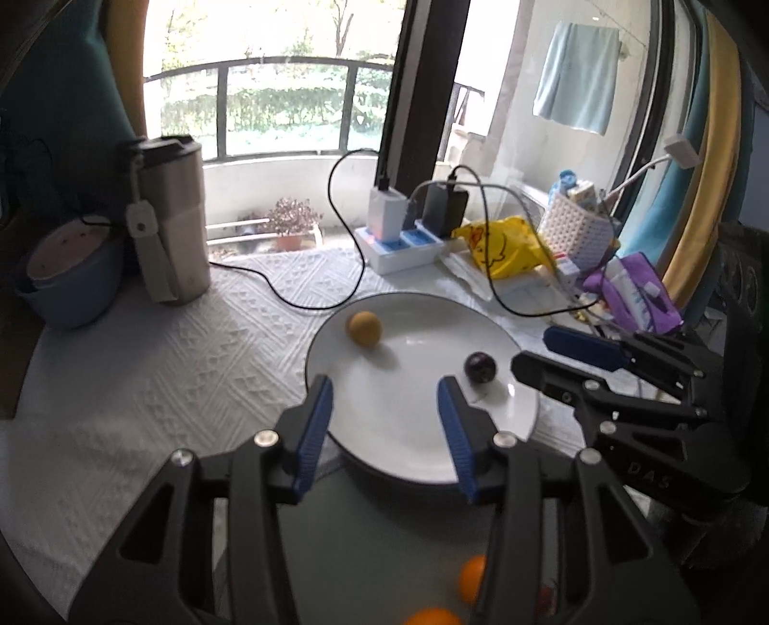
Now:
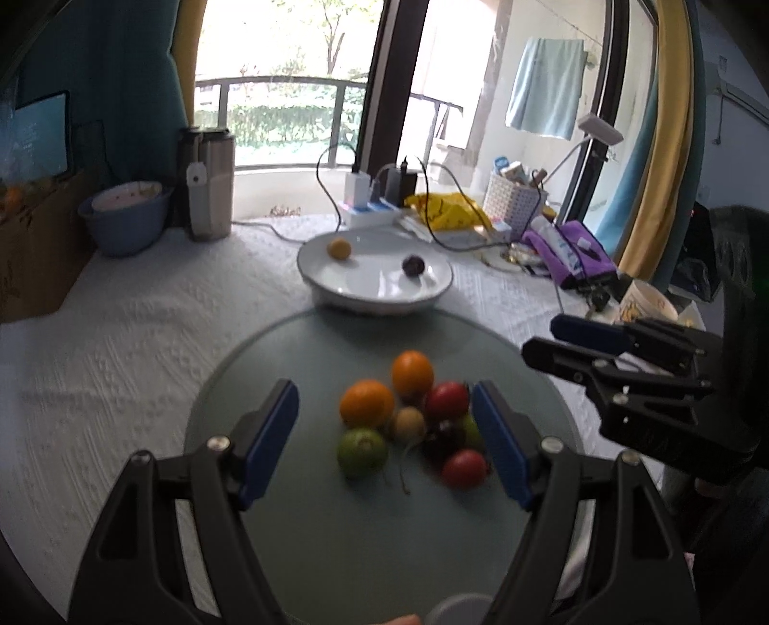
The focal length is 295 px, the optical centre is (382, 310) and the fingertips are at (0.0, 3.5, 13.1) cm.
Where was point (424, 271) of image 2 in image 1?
[495, 378]
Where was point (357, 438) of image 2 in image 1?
out of view
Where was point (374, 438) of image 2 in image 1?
out of view
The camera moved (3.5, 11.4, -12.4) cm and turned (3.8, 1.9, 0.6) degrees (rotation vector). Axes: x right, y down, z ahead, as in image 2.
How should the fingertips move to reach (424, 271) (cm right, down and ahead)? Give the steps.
Match in image 1: (495, 378)
Lens distortion: small
Corrected for the turn = (495, 378) rotated by (-3.8, -1.9, -0.6) degrees = (487, 397)
Shift in y = 397 - 271 = 126 px
Pixels from centre = 397 - 310 = 87 px
Depth = (focal length · move down - pixels from centre · move ahead) / shift = (295 · 11.4 - 87 · (-12.4)) / 126 = (3363 - (-1078.8)) / 126 = 4441.8 / 126 = 35.3 cm
Right of the camera = (x - centre x) · depth / focal length = (424 - 382) · 35.3 / 295 = 5.0 cm
Down from the camera = (y - centre y) · depth / focal length = (271 - 310) · 35.3 / 295 = -4.7 cm
Offset = (right, down, depth) - fingertips = (5.0, -4.7, 35.3) - (0.0, 3.5, 13.1) = (5.0, -8.2, 22.2) cm
Would closing now pinch that exact spot? no
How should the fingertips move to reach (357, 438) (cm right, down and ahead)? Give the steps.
Match in image 1: out of view, so can't triangulate
Depth by eye ≈ 16.0 cm
Right of the camera ≈ -1.4 cm
Down from the camera ≈ 7.5 cm
Offset = (right, down, depth) - fingertips = (-1.4, 7.5, 16.0) - (0.0, 3.5, 13.1) = (-1.4, 4.0, 2.9) cm
Would closing now pinch that exact spot? no
